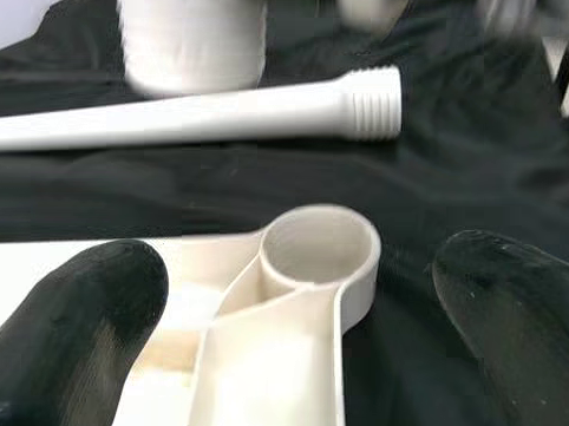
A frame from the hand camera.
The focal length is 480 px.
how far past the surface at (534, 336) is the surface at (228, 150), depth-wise 29.9 centimeters
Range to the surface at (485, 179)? 32.3 centimeters
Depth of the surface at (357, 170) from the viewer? 33.5 centimeters
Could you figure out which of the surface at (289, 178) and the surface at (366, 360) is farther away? the surface at (289, 178)
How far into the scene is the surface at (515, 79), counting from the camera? 43.1 centimeters
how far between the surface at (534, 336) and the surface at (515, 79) 41.7 centimeters
